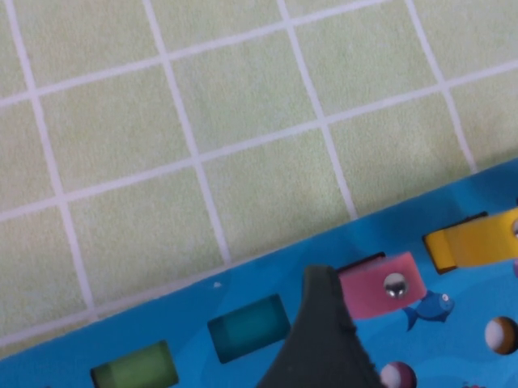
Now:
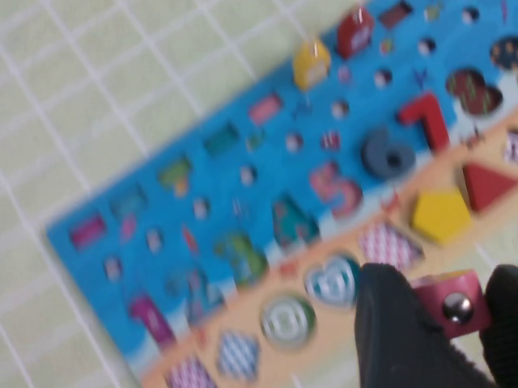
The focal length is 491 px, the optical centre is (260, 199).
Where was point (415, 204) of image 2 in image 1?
out of view
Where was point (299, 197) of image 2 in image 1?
out of view
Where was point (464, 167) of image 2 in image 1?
out of view
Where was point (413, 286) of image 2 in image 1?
on the gripper
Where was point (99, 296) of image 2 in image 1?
out of view
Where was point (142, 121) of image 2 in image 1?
[100, 228]
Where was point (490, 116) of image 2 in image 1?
out of view
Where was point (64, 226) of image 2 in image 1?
out of view
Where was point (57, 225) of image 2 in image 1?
out of view
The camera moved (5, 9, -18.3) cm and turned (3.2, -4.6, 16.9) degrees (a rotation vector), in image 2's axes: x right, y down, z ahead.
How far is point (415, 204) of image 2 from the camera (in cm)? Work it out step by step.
Same point in image 1: out of view, so can't triangulate
Depth by eye: about 32.0 cm
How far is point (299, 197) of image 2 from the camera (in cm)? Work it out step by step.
Same point in image 1: out of view, so can't triangulate
Depth by eye: about 32.9 cm
